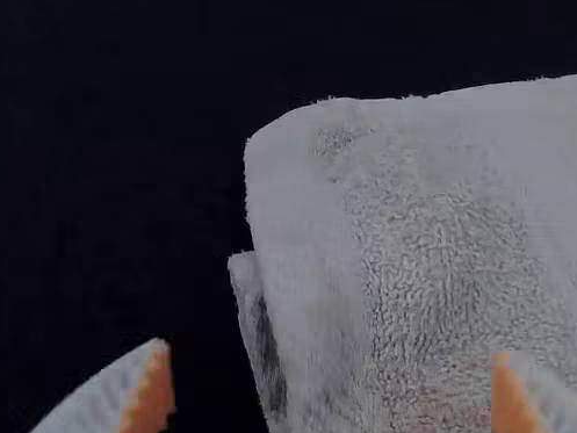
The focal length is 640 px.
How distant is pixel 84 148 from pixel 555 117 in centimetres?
14.4

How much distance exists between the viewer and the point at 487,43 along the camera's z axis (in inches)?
7.71

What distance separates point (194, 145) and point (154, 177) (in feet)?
0.049

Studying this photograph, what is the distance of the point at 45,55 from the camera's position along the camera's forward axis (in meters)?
0.210

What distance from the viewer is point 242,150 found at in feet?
0.601

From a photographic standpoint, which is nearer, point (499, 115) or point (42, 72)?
point (499, 115)

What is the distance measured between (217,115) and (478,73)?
8.2 centimetres

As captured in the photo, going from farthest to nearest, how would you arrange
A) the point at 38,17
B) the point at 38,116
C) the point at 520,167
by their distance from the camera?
the point at 38,17
the point at 38,116
the point at 520,167

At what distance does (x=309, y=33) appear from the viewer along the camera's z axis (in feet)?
0.664

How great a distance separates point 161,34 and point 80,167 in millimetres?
56

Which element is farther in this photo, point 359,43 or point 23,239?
point 359,43

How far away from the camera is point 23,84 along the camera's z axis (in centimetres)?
20.5

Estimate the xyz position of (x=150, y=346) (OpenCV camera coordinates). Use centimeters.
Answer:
(-3.6, 3.3, 15.9)

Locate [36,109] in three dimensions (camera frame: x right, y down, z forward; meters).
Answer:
(-0.086, -0.037, 0.198)

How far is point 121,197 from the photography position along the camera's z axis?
7.06 inches

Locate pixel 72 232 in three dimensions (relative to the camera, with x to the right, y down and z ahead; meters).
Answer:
(-0.063, 0.004, 0.176)

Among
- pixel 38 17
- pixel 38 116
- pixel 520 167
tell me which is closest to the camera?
pixel 520 167

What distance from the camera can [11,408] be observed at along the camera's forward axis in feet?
0.502

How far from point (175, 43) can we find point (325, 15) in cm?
5.1

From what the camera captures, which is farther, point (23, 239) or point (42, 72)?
point (42, 72)

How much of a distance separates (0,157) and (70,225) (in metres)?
0.042

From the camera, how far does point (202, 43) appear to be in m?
0.204

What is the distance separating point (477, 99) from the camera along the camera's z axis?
0.181m
